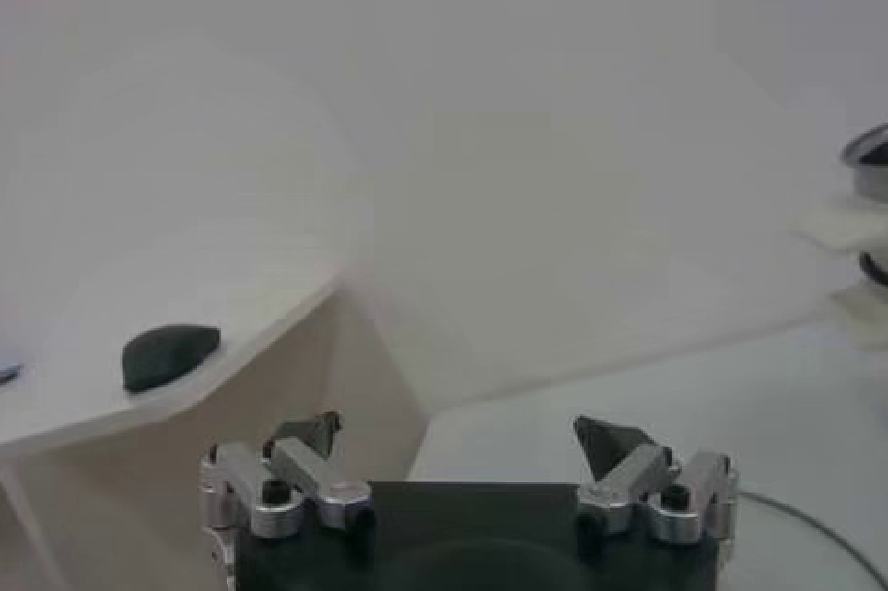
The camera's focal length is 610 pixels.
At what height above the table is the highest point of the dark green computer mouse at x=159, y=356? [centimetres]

24.4 cm

